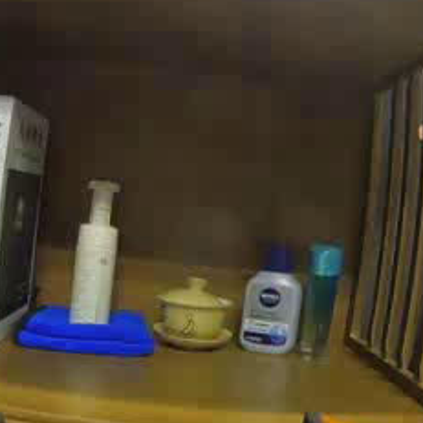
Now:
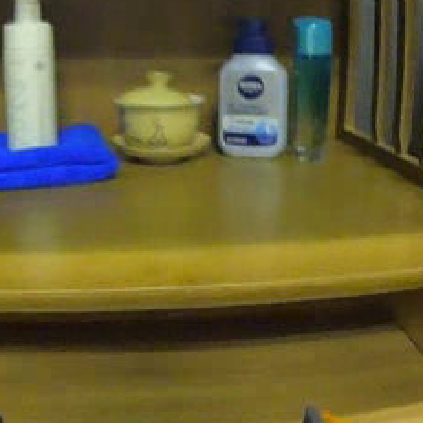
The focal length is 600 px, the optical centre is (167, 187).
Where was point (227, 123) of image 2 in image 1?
[248, 324]
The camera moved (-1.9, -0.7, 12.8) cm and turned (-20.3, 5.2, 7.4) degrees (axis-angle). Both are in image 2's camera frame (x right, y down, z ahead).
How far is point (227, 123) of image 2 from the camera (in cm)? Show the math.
In image 1: (248, 324)
Lens distortion: too large to triangulate
Depth ≈ 53.0 cm
